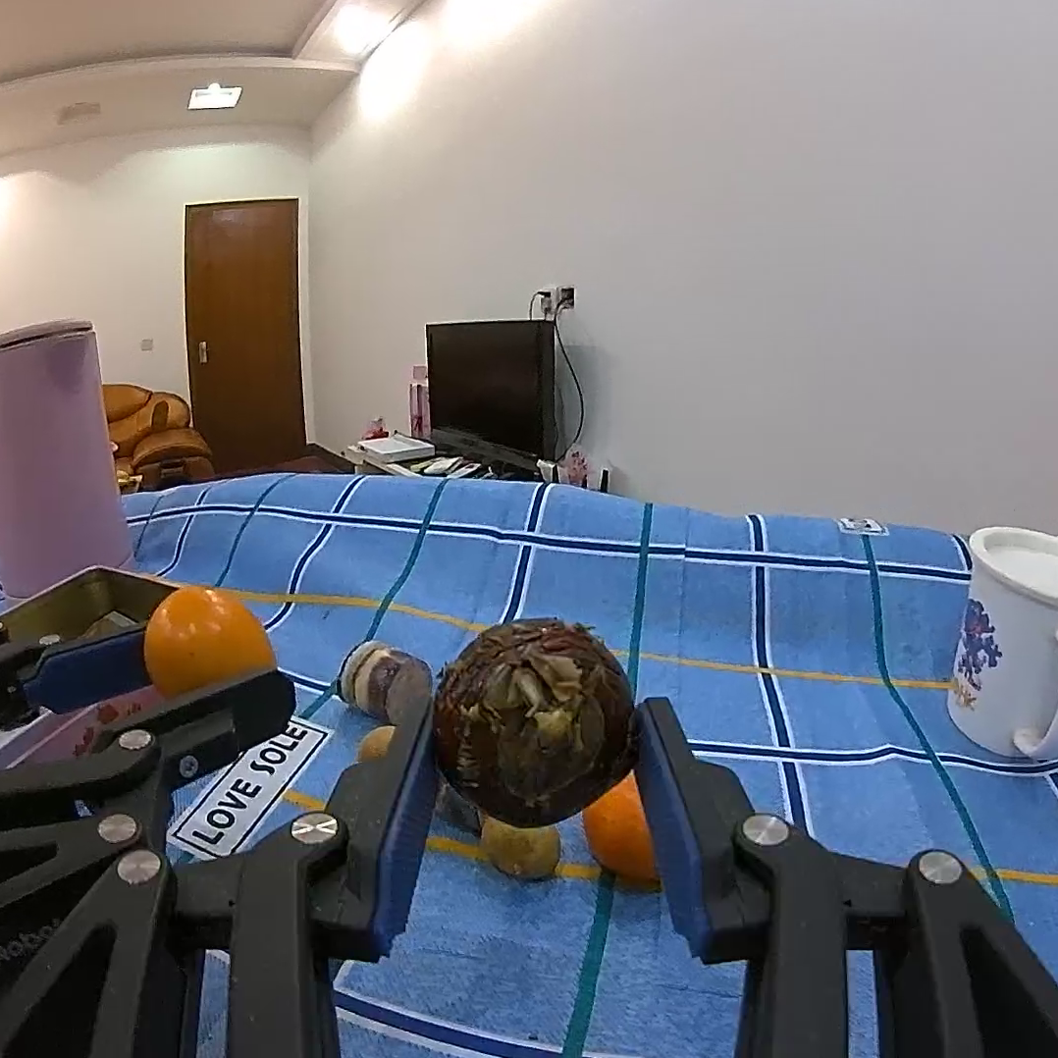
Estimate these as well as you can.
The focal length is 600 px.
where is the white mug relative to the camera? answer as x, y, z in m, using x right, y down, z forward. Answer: [0.228, 0.023, 0.198]
